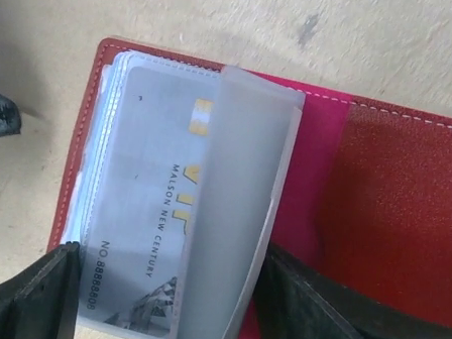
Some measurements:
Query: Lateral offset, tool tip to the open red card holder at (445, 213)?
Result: Right: 3.3 inches
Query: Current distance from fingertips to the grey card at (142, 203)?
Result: 0.8 inches
